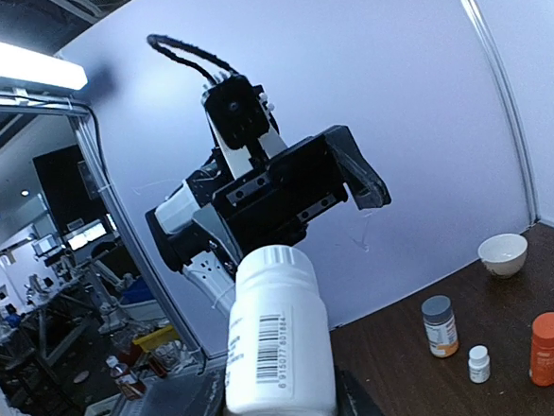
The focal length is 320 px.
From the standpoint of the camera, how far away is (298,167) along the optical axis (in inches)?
9.65

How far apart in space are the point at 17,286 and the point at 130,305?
3.114m

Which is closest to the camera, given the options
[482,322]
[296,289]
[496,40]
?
[296,289]

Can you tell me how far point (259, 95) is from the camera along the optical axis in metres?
0.215

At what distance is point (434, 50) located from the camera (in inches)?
25.37

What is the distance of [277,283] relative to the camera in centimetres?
9.8

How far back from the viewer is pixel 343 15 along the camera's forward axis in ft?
2.063

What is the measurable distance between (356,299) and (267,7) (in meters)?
0.732

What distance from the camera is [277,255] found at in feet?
0.356

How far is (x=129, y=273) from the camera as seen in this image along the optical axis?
1.252 metres

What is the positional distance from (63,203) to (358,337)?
2.636ft

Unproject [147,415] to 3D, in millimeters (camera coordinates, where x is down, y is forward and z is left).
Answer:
(510, 630, 320)

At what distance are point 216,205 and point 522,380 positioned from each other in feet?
1.664

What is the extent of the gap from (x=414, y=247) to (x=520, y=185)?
1.221 feet

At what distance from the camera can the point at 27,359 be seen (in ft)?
6.765

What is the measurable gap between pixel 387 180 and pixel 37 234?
14.295 ft

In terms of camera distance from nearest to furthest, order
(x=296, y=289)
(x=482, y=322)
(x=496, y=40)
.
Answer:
(x=296, y=289)
(x=482, y=322)
(x=496, y=40)

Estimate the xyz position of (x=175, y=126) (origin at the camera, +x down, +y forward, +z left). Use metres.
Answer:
(-0.184, 0.681, 0.228)

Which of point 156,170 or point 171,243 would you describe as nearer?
point 171,243

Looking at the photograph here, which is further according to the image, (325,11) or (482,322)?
(325,11)

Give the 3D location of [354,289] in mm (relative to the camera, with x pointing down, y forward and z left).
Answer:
(203, 767, -195)

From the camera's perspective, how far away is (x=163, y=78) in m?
0.656

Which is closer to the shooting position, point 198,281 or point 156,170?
point 198,281
